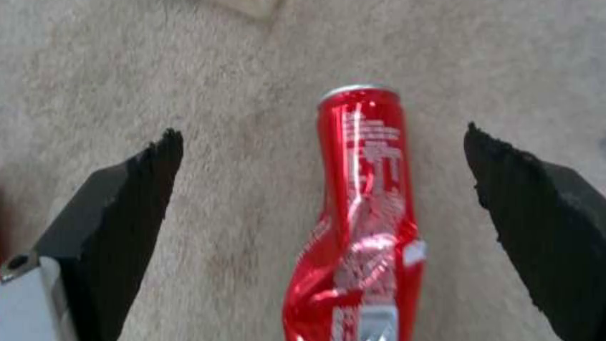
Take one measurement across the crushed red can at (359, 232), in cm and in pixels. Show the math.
Actual span ≈ 6.3 cm
Edge pixels: (317, 225), (425, 244)
Span in pixels = √((425 − 317)² + (244 − 225)²) = 110 px
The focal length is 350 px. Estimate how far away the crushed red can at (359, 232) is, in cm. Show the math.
Depth = focal length × actual span ÷ span in pixels = 350 × 6.3 ÷ 110 = 20.0 cm
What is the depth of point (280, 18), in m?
0.28
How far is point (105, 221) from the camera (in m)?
0.08
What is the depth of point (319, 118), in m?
0.21
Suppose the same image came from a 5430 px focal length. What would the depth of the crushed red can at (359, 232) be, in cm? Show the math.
Depth = focal length × actual span ÷ span in pixels = 5430 × 6.3 ÷ 110 = 311.0 cm
